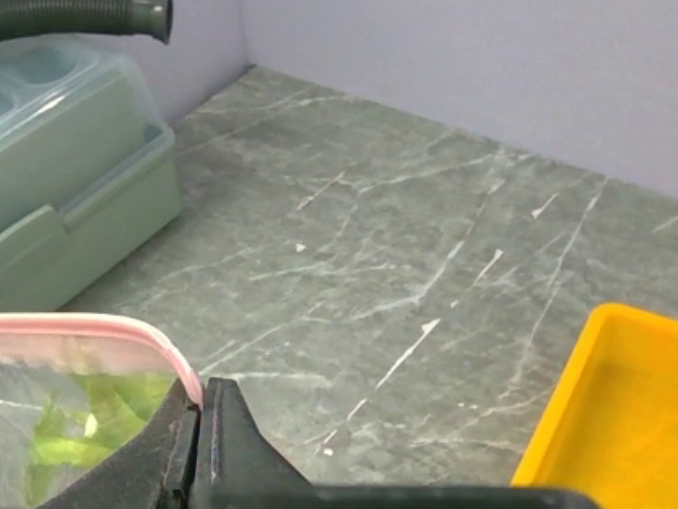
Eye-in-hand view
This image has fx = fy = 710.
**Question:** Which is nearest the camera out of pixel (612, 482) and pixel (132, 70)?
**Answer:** pixel (612, 482)

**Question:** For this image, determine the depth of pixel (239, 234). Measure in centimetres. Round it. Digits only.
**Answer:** 81

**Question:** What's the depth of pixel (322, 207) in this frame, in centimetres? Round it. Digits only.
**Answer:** 83

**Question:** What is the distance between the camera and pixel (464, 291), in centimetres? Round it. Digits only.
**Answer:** 71

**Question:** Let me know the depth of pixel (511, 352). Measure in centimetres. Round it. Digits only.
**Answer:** 66

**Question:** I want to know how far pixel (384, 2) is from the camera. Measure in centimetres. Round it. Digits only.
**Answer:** 88

